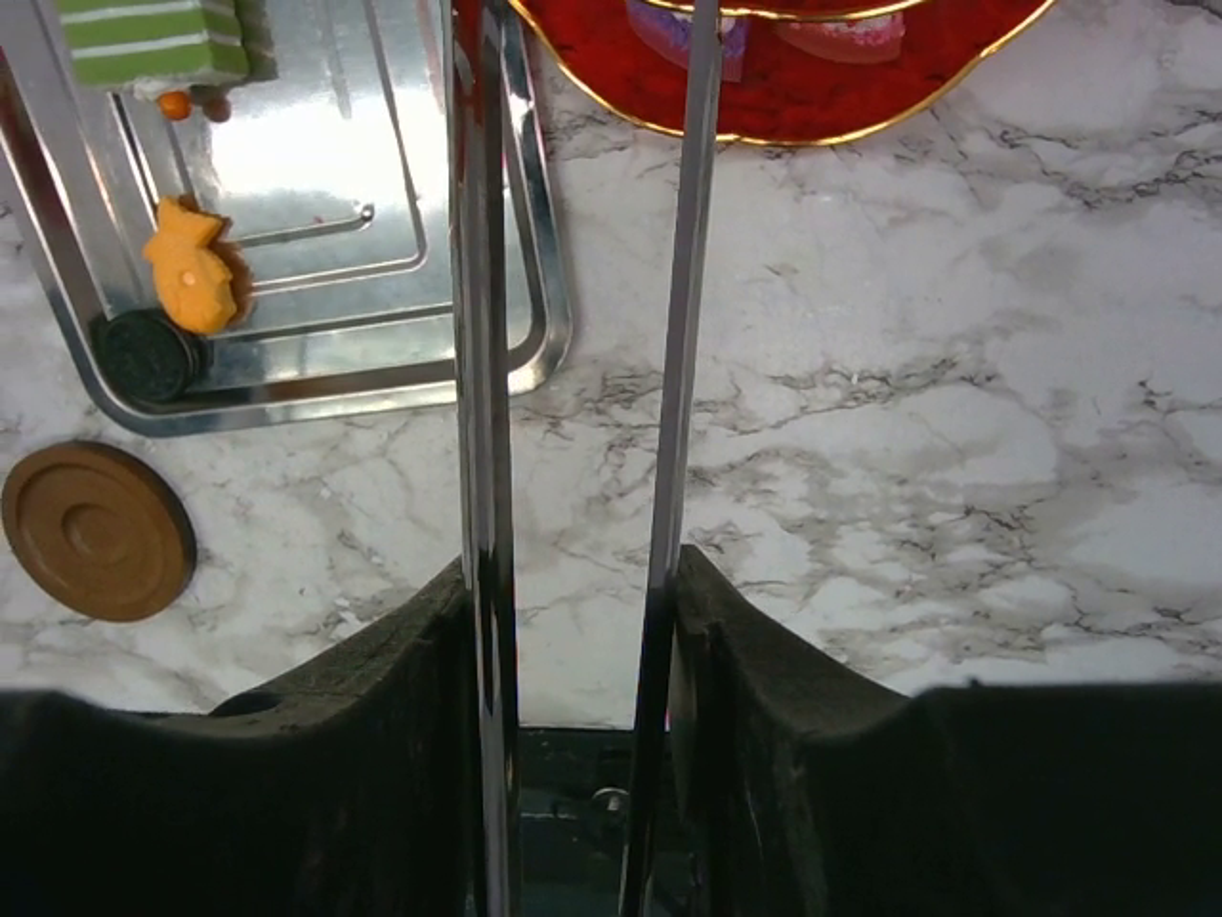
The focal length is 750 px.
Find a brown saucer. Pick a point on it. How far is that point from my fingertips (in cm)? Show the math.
Where the fingertips would meet: pixel (580, 554), depth ≈ 14.9 cm
Brown saucer: pixel (100, 533), depth ≈ 42.2 cm
Ahead = object depth - fingertip depth = 42.2 - 14.9 = 27.3 cm
Right of the fingertips ≈ -28.5 cm
Down from the fingertips ≈ 2.2 cm
Straight-line distance = √(ahead² + right² + down²) = √(27.3² + (-28.5)² + 2.2²) = 39.5 cm
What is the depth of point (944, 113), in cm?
30.4
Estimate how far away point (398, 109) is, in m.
0.328
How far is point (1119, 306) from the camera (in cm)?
32.3
